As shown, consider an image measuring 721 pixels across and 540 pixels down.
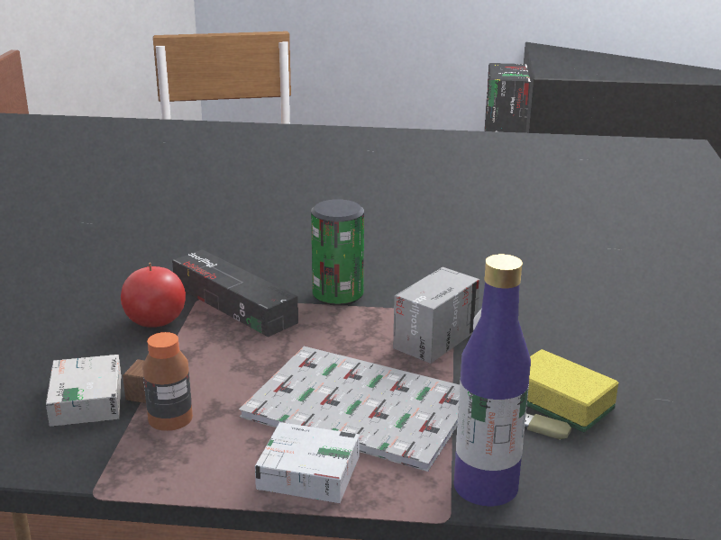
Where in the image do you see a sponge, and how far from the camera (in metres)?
[570, 391], 0.969 metres

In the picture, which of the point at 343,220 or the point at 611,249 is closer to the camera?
the point at 343,220

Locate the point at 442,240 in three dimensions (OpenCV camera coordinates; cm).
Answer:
(12.0, -4.3, 139.1)

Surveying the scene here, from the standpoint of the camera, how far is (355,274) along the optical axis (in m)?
1.191

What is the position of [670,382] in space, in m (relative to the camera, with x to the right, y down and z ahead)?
(0.342, 0.125, 1.048)

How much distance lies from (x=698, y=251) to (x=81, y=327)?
85.7 centimetres

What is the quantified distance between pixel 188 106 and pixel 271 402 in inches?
147.76

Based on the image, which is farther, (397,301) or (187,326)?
(187,326)

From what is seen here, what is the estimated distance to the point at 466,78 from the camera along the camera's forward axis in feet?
12.213

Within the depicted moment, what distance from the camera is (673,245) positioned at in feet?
4.534

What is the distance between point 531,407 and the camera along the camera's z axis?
3.279ft

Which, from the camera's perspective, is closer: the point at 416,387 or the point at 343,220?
the point at 416,387

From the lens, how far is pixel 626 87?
9.917 ft

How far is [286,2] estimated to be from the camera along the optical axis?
13.443 feet

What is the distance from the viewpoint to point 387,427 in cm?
94.9

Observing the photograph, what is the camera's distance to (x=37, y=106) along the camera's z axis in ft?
12.593

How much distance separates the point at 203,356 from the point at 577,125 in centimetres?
226.4

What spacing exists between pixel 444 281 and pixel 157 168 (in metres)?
0.741

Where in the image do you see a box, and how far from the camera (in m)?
(84,391), 0.974 m
